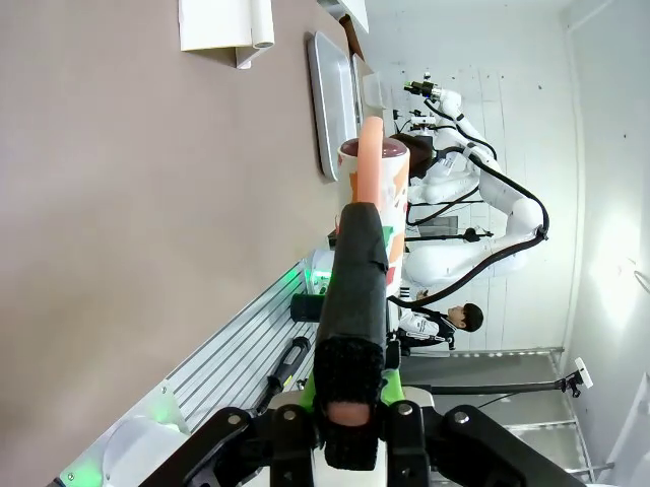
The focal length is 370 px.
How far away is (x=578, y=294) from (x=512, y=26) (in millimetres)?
2992

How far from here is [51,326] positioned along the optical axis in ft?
0.718

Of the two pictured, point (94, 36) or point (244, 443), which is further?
point (94, 36)

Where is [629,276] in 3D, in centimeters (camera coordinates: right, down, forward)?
(262.7, 23.7, 241.0)

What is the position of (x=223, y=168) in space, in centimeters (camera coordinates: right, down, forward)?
(-13.0, -10.3, 45.3)

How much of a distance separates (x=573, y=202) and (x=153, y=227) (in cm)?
412.6

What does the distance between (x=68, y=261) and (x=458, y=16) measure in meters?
4.170

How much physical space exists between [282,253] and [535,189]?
368.3 centimetres

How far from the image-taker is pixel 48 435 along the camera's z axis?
7.75 inches

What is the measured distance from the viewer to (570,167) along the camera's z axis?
3.236m

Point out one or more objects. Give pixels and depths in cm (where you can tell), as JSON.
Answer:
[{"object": "lint roller", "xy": [373, 198]}, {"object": "table", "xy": [122, 223], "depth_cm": 29.5}]

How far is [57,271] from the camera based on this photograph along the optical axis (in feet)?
0.748

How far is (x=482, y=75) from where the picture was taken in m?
3.310

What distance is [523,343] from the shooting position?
3.892 metres

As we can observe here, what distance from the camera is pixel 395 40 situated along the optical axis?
3.500 m

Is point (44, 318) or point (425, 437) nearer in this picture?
point (425, 437)

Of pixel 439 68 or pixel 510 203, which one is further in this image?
pixel 439 68

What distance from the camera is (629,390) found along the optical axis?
2178 millimetres
